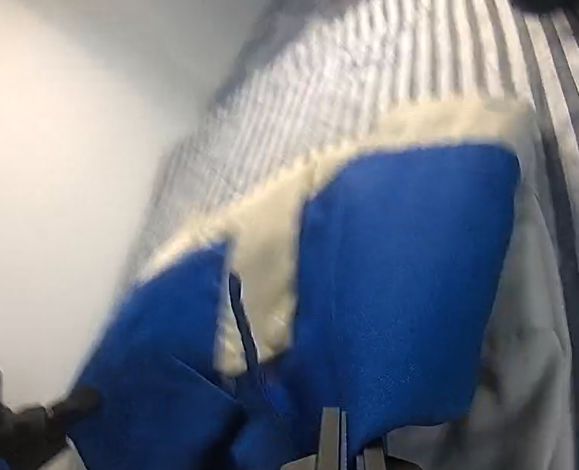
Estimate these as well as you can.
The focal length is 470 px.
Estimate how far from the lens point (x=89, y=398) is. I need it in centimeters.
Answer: Roughly 29.5 cm.
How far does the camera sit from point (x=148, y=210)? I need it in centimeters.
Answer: Point (x=148, y=210) sits about 81.5 cm away.
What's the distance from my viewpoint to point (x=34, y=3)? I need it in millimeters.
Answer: The camera is 794 mm from point (x=34, y=3).
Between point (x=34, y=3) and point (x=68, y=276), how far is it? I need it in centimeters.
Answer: It comes to 58.7 cm.
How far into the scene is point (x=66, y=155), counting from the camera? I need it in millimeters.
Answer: Estimated at 771 mm.
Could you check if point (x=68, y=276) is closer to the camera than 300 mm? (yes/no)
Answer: No
